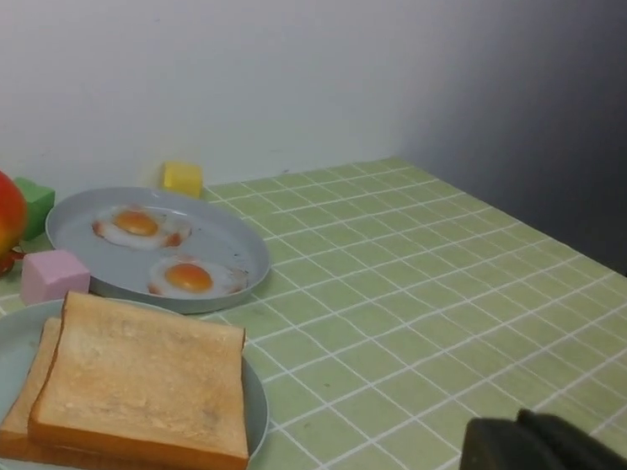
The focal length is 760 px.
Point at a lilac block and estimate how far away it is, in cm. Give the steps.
Location: (55, 271)
Edge pixels: (21, 280), (87, 269)
Size in the image = √((87 - 21)² + (280 - 269)²) = 67 px
Actual size ≈ 4.9 cm
Depth = focal length · actual size / size in the image = 760 · 4.9 / 67 = 55.6 cm
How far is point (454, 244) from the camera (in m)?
0.801
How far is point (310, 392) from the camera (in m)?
0.549
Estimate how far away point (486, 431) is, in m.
0.108
